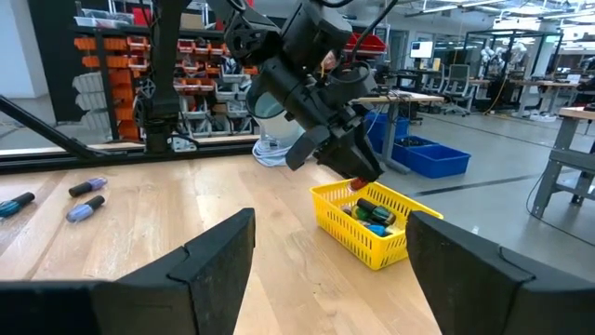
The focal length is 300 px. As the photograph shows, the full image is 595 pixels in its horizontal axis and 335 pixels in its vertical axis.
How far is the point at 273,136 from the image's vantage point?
0.678 metres

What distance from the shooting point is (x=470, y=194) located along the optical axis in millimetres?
2491

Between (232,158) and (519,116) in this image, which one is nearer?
(232,158)

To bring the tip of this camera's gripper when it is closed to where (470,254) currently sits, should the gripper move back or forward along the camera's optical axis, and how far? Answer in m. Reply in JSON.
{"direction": "back", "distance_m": 0.039}

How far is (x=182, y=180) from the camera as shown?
0.587 m

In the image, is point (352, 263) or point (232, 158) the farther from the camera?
point (232, 158)

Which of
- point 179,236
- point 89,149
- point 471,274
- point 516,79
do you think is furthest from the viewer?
point 516,79

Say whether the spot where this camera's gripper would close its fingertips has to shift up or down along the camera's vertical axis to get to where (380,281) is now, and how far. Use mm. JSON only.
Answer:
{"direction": "down", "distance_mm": 110}

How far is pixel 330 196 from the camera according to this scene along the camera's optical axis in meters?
0.460

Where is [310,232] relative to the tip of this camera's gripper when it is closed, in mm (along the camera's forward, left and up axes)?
(326, -7, -73)

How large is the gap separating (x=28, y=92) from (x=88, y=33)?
10.288 ft

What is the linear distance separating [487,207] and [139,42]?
2.833m

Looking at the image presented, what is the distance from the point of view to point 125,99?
2246 millimetres

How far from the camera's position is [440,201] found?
7.754ft

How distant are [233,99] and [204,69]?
0.303 meters

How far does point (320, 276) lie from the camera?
348mm

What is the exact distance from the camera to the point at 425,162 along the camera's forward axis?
9.283 ft

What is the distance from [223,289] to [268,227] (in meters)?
0.372

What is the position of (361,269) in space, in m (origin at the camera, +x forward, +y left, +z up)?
(0.363, -0.075, -0.121)

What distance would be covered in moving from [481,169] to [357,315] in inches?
130.24

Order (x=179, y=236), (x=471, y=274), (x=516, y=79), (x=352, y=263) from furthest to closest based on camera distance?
1. (x=516, y=79)
2. (x=179, y=236)
3. (x=352, y=263)
4. (x=471, y=274)

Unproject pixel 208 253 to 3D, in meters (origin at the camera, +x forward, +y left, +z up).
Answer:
(0.070, 0.021, -0.020)

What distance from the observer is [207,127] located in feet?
7.324

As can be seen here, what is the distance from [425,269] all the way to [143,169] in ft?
2.162

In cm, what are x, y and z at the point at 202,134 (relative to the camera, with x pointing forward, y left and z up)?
(220.2, 70.8, 25.2)

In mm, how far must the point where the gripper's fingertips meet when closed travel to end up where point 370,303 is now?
244
